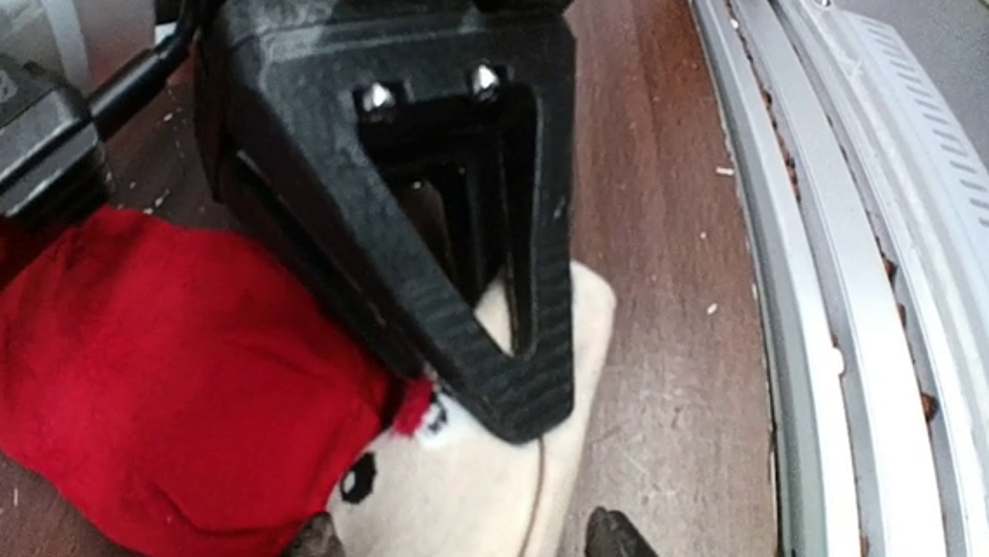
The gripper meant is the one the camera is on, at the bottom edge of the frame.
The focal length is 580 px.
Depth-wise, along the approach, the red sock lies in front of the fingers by 3.1 centimetres.
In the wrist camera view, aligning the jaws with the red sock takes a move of 7.0 centimetres left and 1.0 centimetres up.
